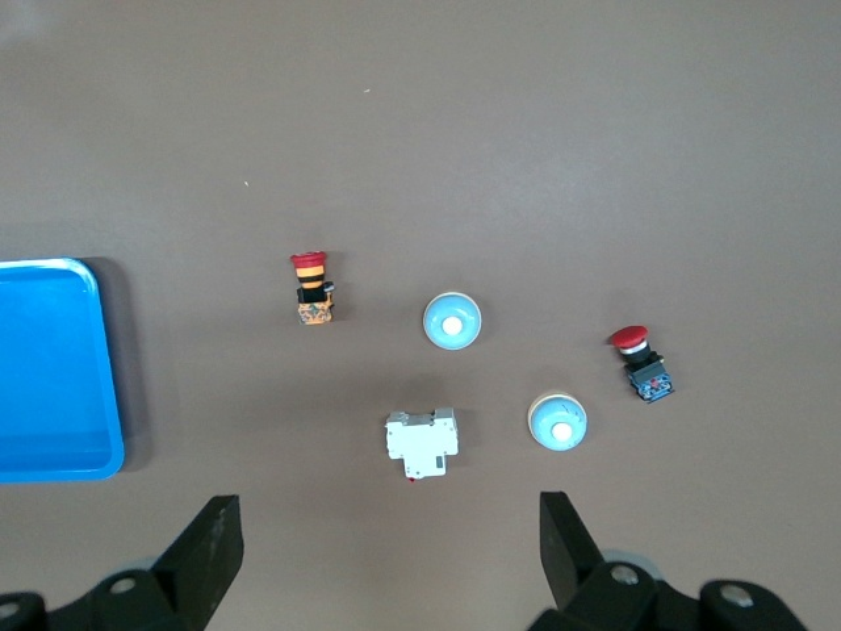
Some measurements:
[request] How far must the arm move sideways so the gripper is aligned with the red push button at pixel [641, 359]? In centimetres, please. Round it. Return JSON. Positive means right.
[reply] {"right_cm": 25}
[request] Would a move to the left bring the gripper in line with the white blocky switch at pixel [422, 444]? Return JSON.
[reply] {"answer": false}
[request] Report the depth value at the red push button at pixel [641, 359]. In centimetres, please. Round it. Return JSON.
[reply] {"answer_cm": 54}
